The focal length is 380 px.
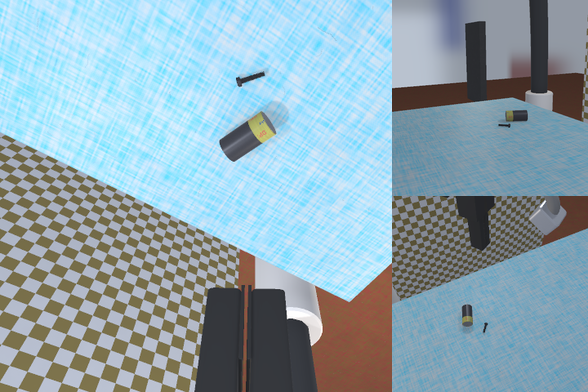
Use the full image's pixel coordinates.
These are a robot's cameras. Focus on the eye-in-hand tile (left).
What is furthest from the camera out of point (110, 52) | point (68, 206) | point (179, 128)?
point (68, 206)

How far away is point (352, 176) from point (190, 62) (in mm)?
200

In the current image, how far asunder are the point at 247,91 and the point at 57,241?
0.557 meters

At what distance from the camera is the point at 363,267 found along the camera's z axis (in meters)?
0.447

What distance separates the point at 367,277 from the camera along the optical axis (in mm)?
454

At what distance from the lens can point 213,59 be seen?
0.345m

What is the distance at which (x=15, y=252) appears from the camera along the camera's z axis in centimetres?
72.0

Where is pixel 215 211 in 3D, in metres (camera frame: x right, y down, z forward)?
(0.022, 0.018, 0.432)

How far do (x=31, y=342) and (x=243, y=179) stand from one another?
1.417 ft

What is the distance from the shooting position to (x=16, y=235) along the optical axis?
74.8 cm

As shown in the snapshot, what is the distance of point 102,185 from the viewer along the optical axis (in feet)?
3.193

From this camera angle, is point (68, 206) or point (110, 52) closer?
point (110, 52)

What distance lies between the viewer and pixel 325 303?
1314mm

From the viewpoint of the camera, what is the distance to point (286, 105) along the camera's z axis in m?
0.357

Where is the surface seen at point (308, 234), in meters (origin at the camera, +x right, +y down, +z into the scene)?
(0.131, 0.045, 0.432)

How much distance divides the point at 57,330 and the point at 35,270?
12.1 cm

